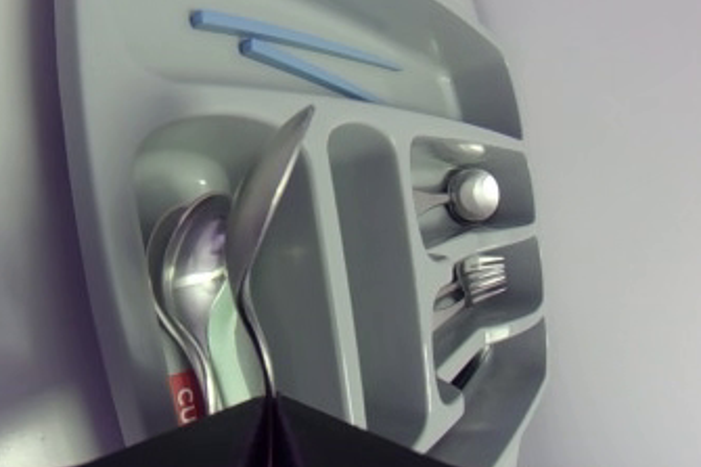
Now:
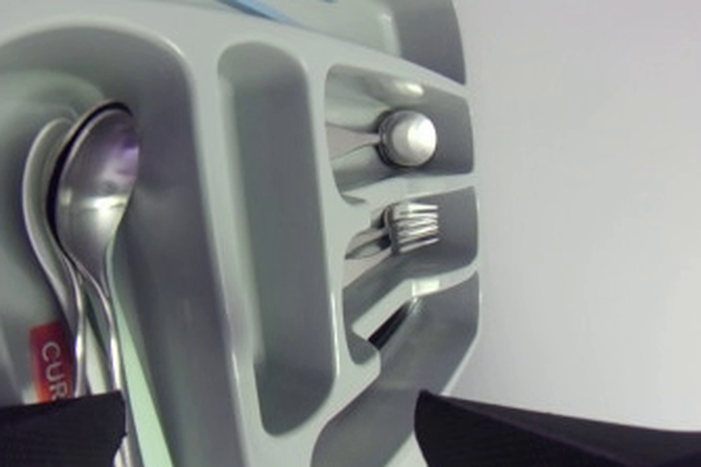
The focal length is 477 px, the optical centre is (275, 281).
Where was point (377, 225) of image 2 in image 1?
[453, 278]
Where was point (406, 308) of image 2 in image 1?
[480, 356]
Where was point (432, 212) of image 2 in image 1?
[499, 263]
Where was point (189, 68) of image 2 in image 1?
[305, 151]
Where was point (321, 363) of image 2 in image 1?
[415, 403]
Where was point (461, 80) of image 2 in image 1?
[518, 136]
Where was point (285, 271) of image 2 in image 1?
[382, 323]
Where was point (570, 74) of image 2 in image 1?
[616, 115]
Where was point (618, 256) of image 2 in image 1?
[674, 290]
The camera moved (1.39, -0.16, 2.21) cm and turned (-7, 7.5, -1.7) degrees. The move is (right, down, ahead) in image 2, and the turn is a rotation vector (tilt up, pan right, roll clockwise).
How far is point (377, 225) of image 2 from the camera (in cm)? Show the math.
In image 1: (453, 278)
Lens distortion: too large to triangulate
Depth by eye ≈ 29.4 cm
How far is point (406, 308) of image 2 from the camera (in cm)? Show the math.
In image 1: (480, 356)
Lens distortion: too large to triangulate
Depth by eye ≈ 35.8 cm
